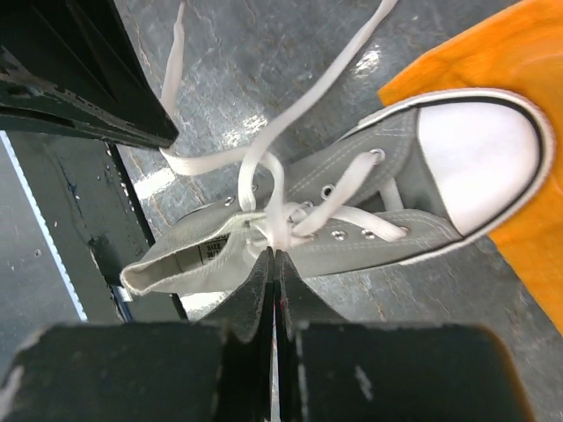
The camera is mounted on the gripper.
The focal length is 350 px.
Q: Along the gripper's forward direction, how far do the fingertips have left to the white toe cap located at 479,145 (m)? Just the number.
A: 0.049
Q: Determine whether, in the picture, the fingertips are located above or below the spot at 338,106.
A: below
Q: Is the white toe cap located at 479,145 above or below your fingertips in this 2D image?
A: above
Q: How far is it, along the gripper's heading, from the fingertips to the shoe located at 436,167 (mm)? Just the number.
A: 47
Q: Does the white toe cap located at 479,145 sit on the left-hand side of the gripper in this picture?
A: no
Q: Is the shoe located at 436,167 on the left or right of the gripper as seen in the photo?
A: right
